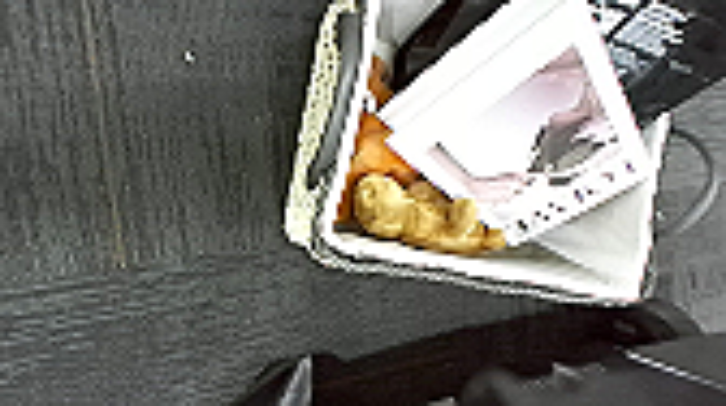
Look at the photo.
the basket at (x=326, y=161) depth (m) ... 0.312
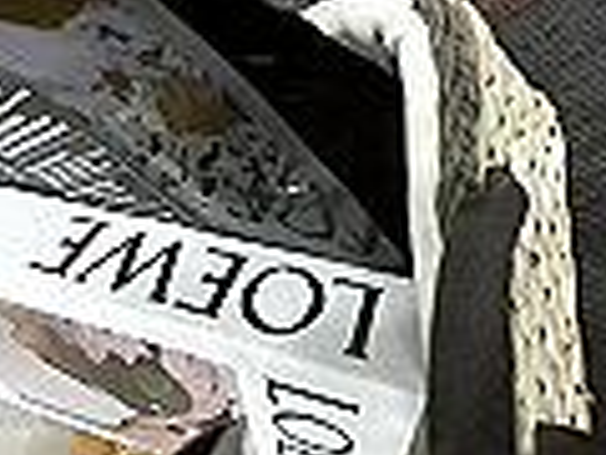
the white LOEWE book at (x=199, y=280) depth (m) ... 0.160
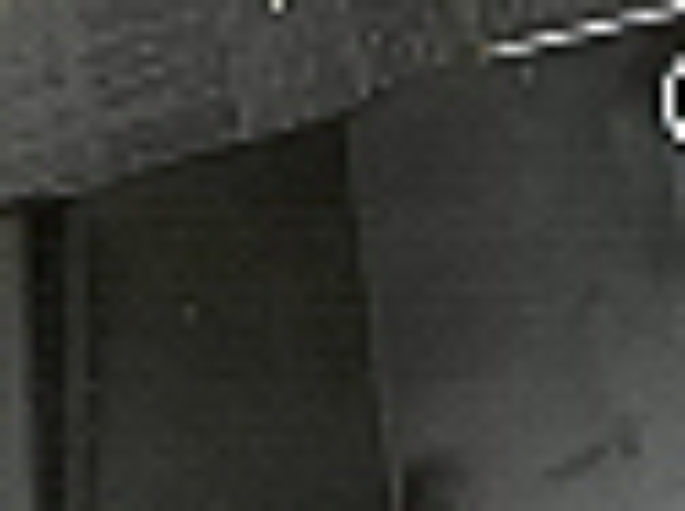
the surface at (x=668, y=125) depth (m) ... 0.412
